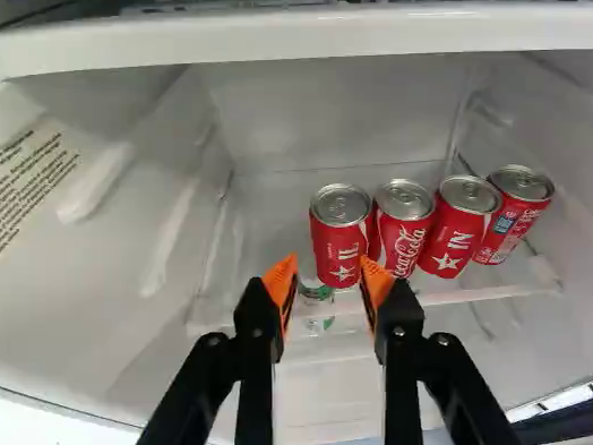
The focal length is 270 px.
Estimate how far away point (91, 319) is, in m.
0.16
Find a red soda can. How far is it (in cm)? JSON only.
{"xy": [338, 205], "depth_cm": 23.6}
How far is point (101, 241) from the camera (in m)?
0.17
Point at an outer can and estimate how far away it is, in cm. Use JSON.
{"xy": [527, 190], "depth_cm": 24.5}
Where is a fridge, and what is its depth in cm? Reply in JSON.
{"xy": [153, 126], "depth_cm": 23.1}
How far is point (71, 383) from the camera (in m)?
0.14
